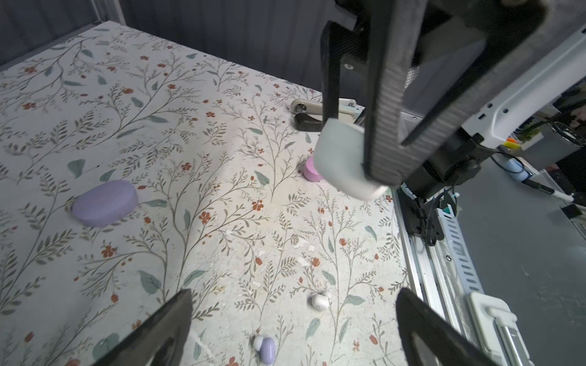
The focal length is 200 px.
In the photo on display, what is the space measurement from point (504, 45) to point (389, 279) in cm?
31.3

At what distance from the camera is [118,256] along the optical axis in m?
0.237

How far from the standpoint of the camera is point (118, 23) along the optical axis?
49.6 cm

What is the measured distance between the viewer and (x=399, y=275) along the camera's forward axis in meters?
0.316

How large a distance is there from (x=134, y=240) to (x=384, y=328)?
0.332 metres

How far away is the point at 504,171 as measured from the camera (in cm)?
57.0

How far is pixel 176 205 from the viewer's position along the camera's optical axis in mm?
287

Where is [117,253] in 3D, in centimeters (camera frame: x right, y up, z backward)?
(-20.4, -7.8, -23.8)

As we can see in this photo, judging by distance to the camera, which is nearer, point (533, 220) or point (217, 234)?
point (217, 234)

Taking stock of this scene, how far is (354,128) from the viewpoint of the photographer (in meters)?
0.083

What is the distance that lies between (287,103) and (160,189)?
1.056ft

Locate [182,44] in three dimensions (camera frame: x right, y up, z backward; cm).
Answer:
(-30.6, 35.8, -57.0)

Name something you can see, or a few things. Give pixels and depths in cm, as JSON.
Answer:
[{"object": "floral-printed table covering", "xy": [190, 126], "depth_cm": 37.3}, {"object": "lavender oval plastic case", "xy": [104, 202], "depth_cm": 24.0}, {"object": "silver aluminium rail", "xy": [418, 263], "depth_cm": 33.9}]

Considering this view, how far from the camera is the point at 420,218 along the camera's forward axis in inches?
14.84

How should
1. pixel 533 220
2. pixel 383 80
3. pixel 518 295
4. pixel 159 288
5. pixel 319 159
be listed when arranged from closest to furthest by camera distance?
pixel 383 80
pixel 319 159
pixel 159 288
pixel 518 295
pixel 533 220

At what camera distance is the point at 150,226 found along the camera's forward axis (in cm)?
26.4

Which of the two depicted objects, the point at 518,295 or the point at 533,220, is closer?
the point at 518,295

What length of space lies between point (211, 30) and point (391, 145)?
63.8cm
